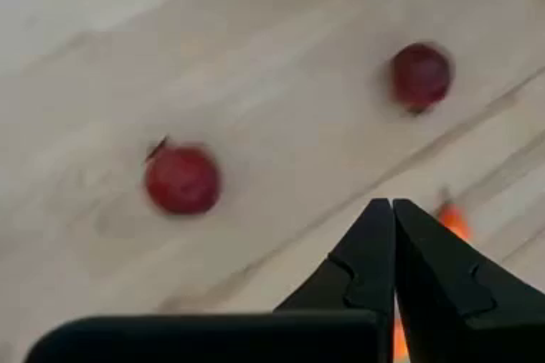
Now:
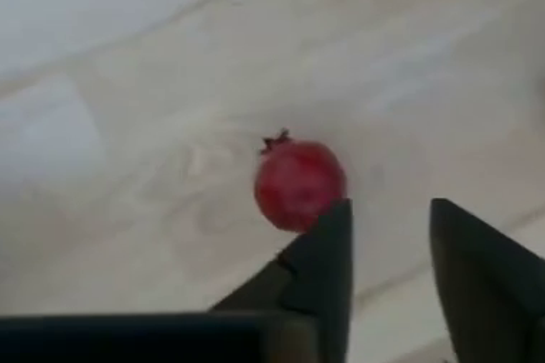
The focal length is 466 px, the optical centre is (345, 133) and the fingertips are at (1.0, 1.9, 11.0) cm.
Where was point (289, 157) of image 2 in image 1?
[174, 158]
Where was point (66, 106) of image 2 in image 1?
out of view
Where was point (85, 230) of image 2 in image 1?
out of view
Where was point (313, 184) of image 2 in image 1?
[196, 178]
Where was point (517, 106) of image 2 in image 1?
[353, 99]
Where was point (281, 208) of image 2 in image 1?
[170, 200]
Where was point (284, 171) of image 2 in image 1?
[170, 170]
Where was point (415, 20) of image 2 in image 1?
[265, 40]
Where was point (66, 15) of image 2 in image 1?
out of view
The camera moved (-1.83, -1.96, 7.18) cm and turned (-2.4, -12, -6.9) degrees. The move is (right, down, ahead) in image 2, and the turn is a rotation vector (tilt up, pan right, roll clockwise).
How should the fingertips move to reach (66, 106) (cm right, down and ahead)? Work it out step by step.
In image 1: out of view, so can't triangulate
Depth ≈ 25.7 cm
Right of the camera = (x − centre x) × depth ÷ focal length = (66 − 345) × 25.7 ÷ 466 = -15.4 cm
Down from the camera = (y − centre y) × depth ÷ focal length = (106 − 133) × 25.7 ÷ 466 = -1.5 cm
Offset = (right, down, depth) − fingertips = (-15.4, -1.5, 25.7) − (1.0, 1.9, 11.0) = (-16.4, -3.4, 14.7) cm
Would the fingertips close on that exact spot? no
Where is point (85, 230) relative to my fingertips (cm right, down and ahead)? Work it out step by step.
In image 1: out of view, so can't triangulate
Depth ≈ 26.2 cm
Right of the camera ≈ -14.8 cm
Down from the camera ≈ 5.5 cm
Offset = (right, down, depth) − fingertips = (-14.8, 5.5, 26.2) − (1.0, 1.9, 11.0) = (-15.8, 3.6, 15.2) cm
Would the fingertips close on that exact spot? no
